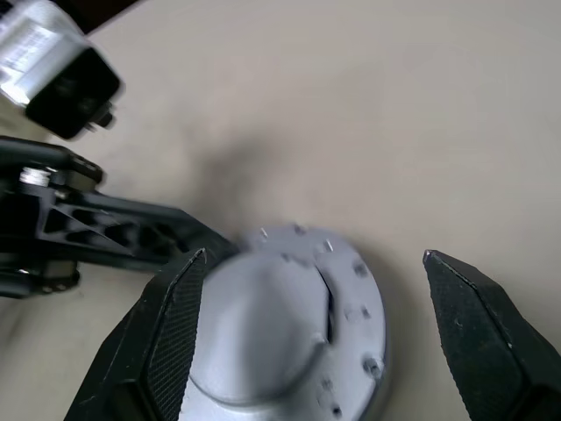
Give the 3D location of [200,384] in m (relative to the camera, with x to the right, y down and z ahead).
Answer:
(-0.024, 0.055, 0.109)

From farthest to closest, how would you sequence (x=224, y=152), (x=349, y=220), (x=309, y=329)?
(x=224, y=152)
(x=349, y=220)
(x=309, y=329)

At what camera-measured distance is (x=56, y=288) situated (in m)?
0.134

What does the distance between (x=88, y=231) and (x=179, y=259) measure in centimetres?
5.6

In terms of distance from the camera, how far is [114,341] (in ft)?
0.215

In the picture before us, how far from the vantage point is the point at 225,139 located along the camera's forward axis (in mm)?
220

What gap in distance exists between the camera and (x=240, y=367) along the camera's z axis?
0.349 feet

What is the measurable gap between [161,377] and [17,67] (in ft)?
0.401

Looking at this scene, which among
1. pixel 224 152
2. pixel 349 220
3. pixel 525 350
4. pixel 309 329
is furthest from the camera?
pixel 224 152

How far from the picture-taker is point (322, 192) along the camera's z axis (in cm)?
16.2

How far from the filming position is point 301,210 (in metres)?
0.161

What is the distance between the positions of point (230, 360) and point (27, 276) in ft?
0.268

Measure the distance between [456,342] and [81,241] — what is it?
125 mm

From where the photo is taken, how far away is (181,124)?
250 mm

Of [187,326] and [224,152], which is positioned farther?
[224,152]

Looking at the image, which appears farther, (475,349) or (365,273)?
(365,273)

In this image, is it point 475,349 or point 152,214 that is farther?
point 152,214

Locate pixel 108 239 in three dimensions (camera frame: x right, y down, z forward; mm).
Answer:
(-62, 11, 128)

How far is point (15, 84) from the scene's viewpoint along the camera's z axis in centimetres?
12.1

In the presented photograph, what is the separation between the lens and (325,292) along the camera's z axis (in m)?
0.113

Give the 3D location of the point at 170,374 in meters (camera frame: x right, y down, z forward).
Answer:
(-0.021, 0.033, 0.069)

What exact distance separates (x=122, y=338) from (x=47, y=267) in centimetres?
8.5

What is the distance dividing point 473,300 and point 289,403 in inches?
2.35
